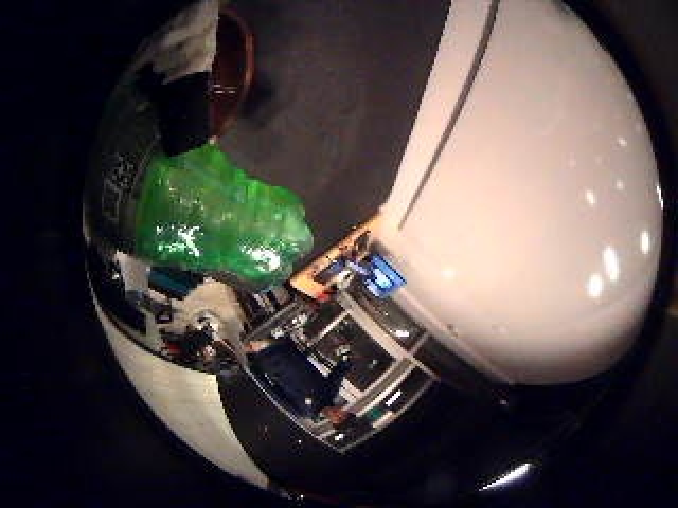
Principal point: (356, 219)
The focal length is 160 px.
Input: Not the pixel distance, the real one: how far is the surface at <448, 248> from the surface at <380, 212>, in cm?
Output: approximately 53.2cm
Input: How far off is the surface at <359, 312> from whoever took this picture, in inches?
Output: approximately 90.8in
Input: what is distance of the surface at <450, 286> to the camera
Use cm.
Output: approximately 112.5cm
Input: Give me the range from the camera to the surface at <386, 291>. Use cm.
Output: approximately 171.0cm
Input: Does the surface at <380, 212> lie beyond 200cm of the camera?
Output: no
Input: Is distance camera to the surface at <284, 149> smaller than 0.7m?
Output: yes
